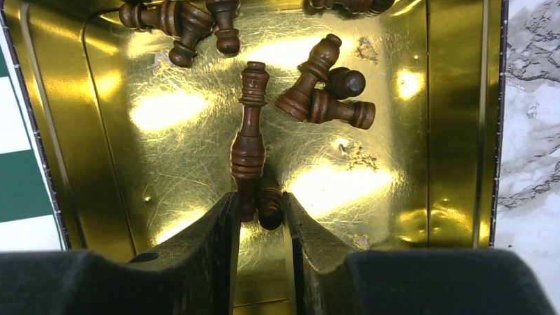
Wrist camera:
the dark brown pawn seen at (x=292, y=102) L/R of the jaws	right
L/R offset from the gripper to the gold tray seen at (x=139, y=116)	6.2cm left
remaining end effector advance to the dark brown pawn seen at (x=292, y=102)	2.8cm
end effector to the gold tray seen at (x=139, y=116) axial	3.6cm
